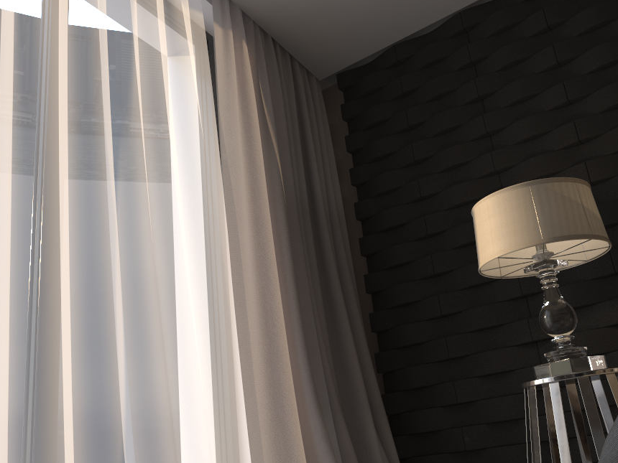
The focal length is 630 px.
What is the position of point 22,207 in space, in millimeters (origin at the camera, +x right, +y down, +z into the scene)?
(-761, -66, 1771)

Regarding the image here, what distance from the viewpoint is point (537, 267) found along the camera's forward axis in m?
2.13

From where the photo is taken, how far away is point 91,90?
2.05 metres

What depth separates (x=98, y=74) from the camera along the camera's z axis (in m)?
2.07

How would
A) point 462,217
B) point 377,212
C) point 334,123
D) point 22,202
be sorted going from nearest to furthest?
point 22,202
point 462,217
point 377,212
point 334,123

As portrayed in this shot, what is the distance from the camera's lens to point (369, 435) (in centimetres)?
271

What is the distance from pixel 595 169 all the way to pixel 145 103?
182cm

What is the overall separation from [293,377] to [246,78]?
4.39 ft

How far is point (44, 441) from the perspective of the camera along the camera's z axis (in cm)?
159

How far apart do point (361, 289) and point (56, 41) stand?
193cm

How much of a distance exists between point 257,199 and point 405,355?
1051mm

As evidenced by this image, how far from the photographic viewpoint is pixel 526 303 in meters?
2.70

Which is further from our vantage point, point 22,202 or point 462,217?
point 462,217

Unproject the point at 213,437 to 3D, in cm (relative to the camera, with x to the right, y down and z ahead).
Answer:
(-32, 70, 221)

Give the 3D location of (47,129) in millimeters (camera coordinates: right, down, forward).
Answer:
(-720, -284, 1826)

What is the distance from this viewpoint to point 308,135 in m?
3.28

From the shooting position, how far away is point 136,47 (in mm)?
2283

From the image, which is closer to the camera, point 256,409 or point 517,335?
point 256,409

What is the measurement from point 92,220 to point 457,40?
6.88 ft

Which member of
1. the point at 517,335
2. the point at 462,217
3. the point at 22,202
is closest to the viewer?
the point at 22,202

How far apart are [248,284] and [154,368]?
2.03ft

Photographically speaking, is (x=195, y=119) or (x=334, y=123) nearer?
(x=195, y=119)

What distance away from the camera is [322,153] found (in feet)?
11.3
